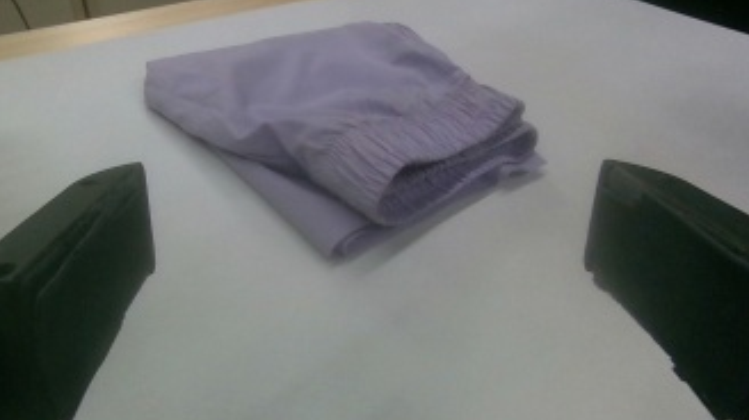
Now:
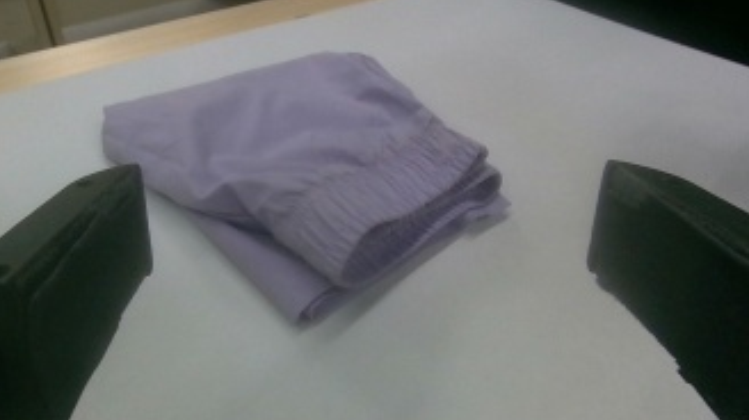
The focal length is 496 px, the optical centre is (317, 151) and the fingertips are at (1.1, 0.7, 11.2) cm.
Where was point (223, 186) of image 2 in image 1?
[262, 126]
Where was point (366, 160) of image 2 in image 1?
[402, 111]
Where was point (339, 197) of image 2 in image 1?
[376, 137]
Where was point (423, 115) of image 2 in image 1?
[459, 75]
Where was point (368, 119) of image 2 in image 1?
[404, 80]
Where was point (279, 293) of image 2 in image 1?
[313, 230]
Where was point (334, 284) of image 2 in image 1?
[370, 220]
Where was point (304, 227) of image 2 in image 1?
[342, 163]
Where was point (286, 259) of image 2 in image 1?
[322, 198]
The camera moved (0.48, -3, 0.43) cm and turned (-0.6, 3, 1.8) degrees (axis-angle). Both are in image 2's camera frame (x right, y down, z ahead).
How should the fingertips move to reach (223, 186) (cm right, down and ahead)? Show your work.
Same point in image 1: (262, 126)
Lens distortion: small
With the camera's turn undone = (262, 126) rotated by (0.6, -3, -1.8) degrees = (235, 123)
Parallax in y = 123 - 186 = -63 px
Pixels from centre = 123 - 151 = -28 px
Depth = (focal length · move down - pixels from centre · move ahead) / parallax = (496 · (-3) - (-28) · 0.43) / (-63) = (-1488 - (-12.04)) / (-63) = -1475.96 / (-63) = 23.4 cm
Right of the camera = (x - centre x) · depth / focal length = (223 - 317) · 23.4 / 496 = -4.4 cm
Down from the camera = (y - centre y) · depth / focal length = (186 - 151) · 23.4 / 496 = 1.7 cm
From the fingertips = (right, down, depth) - fingertips = (-4.4, 1.7, 23.4) - (1.1, 0.7, 11.2) = (-5.5, 1.0, 12.2) cm
Between the fingers? no
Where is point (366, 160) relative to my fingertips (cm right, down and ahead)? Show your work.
Same point in image 1: (402, 111)
Lens distortion: small
With the camera's turn undone = (402, 111) rotated by (0.6, -3, -1.8) degrees = (374, 104)
Parallax in y = 104 - 160 = -56 px
Pixels from centre = 104 - 151 = -47 px
Depth = (focal length · move down - pixels from centre · move ahead) / parallax = (496 · (-3) - (-47) · 0.43) / (-56) = (-1488 - (-20.21)) / (-56) = -1467.79 / (-56) = 26.2 cm
Right of the camera = (x - centre x) · depth / focal length = (366 - 317) · 26.2 / 496 = 2.6 cm
Down from the camera = (y - centre y) · depth / focal length = (160 - 151) · 26.2 / 496 = 0.5 cm
From the fingertips = (right, down, depth) - fingertips = (2.6, 0.5, 26.2) - (1.1, 0.7, 11.2) = (1.5, -0.2, 15.0) cm
Between the fingers? no
